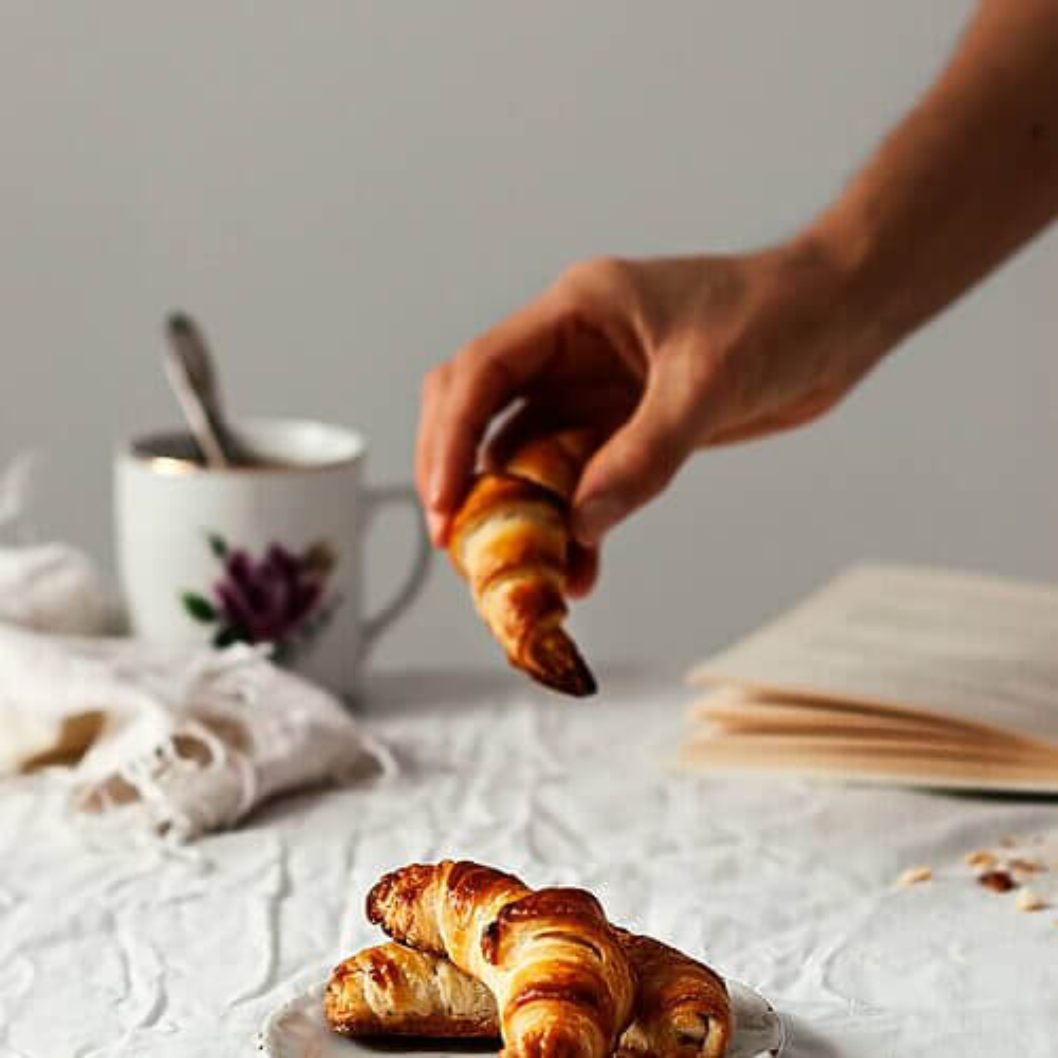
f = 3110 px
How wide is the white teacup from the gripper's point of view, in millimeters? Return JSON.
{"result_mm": 83}
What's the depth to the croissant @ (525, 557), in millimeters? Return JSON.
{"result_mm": 936}
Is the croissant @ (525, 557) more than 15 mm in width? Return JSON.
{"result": true}
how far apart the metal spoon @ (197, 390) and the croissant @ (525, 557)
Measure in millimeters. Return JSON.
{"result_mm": 259}
